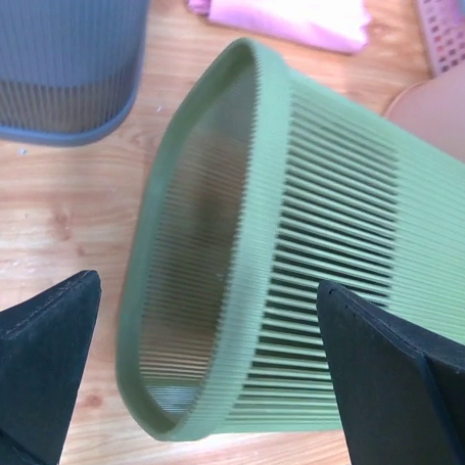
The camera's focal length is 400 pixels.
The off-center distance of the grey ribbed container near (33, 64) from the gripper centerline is 12 cm to the left.
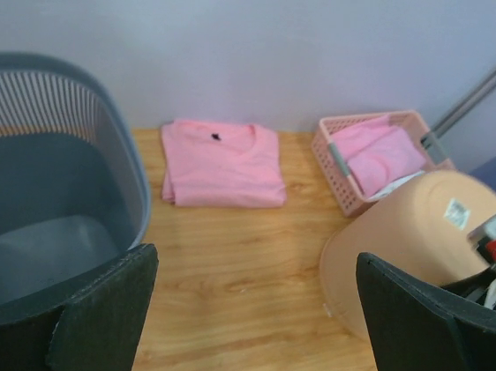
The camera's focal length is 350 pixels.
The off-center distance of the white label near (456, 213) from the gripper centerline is 27 cm to the right.
